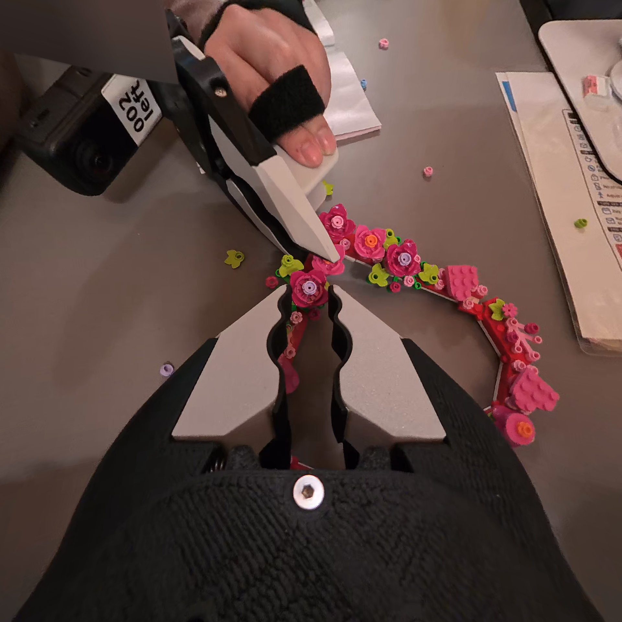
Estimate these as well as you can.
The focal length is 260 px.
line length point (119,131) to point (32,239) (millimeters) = 121
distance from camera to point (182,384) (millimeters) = 78
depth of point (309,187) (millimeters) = 151
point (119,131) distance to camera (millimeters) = 163
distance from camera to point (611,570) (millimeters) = 148
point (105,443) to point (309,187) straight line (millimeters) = 201
